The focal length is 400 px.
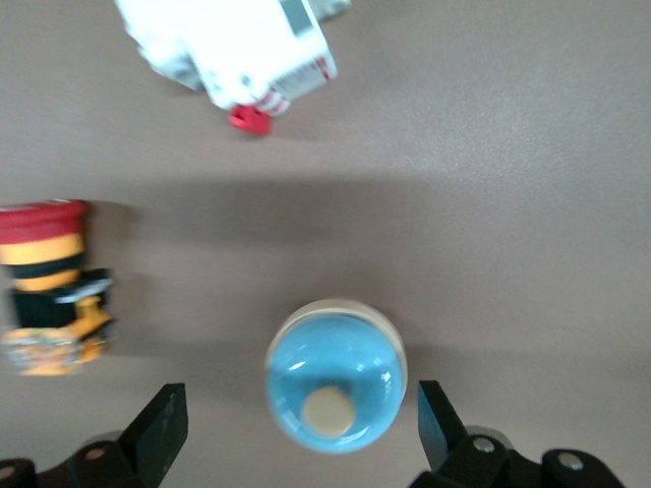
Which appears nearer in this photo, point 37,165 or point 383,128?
point 383,128

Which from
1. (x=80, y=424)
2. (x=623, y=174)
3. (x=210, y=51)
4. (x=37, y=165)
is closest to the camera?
(x=210, y=51)

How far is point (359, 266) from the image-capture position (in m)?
0.18

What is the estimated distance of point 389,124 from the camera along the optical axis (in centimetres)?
16.8

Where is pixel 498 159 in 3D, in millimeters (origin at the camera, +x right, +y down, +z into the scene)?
(72, -36, 164)

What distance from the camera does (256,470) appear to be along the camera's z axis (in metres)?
0.21

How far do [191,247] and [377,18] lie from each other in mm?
130

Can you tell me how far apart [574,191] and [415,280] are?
0.07m

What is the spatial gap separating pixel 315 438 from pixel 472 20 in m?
0.18

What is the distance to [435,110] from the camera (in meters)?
0.16

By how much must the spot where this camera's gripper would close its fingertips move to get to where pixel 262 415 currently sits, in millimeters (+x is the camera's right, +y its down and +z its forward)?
(-22, 27, 36)

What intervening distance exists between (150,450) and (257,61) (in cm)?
13.0

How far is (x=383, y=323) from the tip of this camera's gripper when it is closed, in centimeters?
4.5

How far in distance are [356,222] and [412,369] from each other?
75 mm

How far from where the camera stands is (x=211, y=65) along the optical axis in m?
0.14

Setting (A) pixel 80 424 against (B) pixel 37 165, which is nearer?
(B) pixel 37 165

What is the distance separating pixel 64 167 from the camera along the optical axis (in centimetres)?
18.8

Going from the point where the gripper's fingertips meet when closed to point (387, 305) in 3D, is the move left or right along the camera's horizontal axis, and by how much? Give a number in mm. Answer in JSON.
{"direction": "right", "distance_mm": 38}

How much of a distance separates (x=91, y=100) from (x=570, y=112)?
0.688 feet

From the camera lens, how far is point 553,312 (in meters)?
0.17

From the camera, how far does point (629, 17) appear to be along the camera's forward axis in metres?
0.15

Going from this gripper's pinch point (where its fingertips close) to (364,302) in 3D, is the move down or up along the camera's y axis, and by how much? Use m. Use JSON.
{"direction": "up", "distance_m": 0.033}

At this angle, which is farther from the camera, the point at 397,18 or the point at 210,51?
the point at 397,18

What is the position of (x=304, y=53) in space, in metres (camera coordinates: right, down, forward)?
(-0.008, -0.065, 0.133)

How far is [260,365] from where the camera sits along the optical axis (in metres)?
0.20

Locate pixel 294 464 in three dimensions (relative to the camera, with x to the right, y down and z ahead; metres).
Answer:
(-0.017, 0.114, 0.203)

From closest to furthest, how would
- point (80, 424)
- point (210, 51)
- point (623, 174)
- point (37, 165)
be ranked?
point (210, 51)
point (623, 174)
point (37, 165)
point (80, 424)
